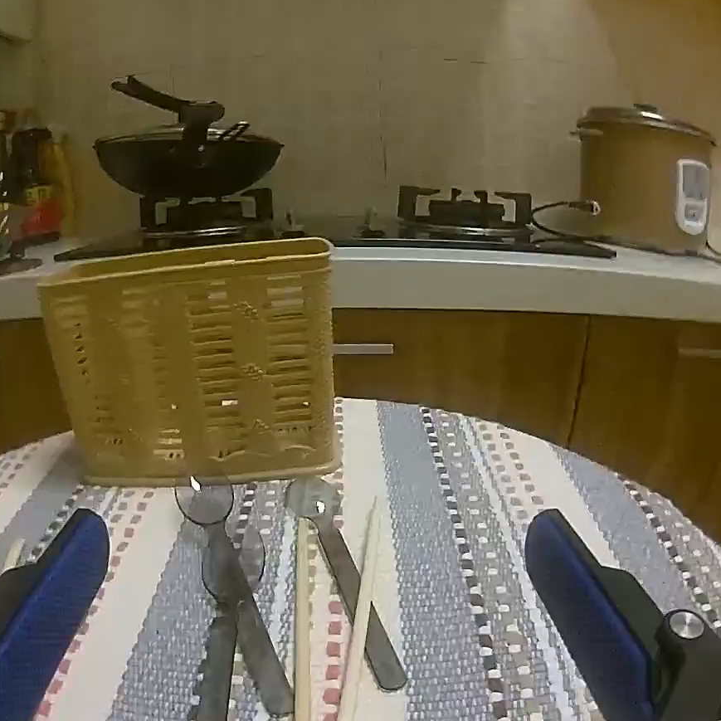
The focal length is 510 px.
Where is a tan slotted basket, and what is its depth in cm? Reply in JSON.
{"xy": [192, 360], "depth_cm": 29.9}
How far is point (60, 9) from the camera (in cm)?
85.3
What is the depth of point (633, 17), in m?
0.81
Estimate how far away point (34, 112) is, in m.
0.83
